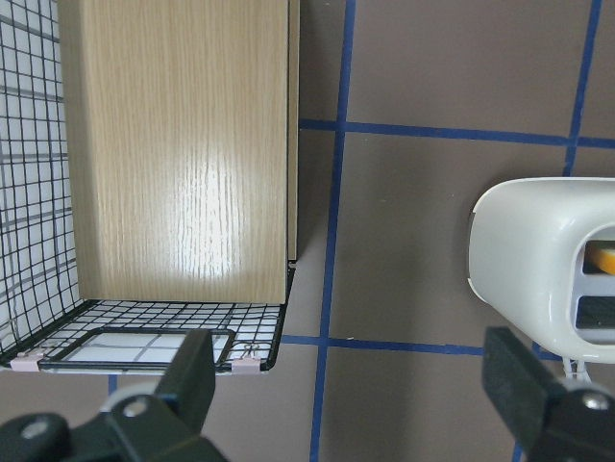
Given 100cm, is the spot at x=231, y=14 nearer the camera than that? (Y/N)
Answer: Y.
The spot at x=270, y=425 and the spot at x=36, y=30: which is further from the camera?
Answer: The spot at x=270, y=425.
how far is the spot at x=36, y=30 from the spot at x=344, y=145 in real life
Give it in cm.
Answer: 29.8cm.
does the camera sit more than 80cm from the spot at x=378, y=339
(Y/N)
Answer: N.
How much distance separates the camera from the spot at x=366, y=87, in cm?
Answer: 46.0cm.
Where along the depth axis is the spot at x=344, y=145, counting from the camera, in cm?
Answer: 46.6cm.
